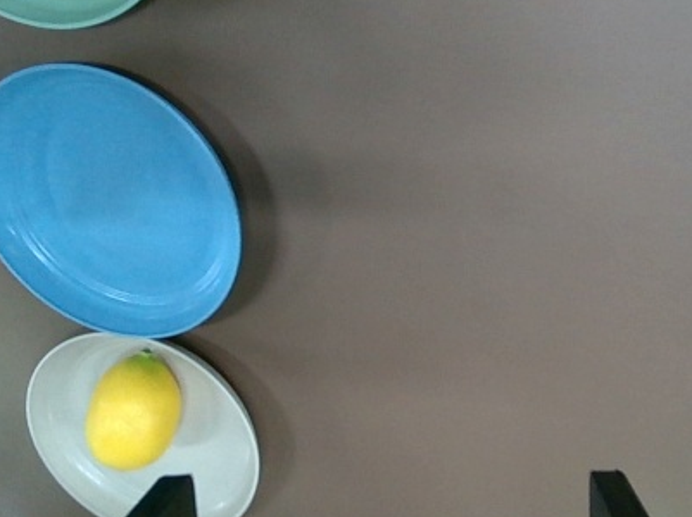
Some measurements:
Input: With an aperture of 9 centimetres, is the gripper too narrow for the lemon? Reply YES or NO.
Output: NO
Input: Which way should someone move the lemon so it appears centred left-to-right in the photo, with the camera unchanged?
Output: right
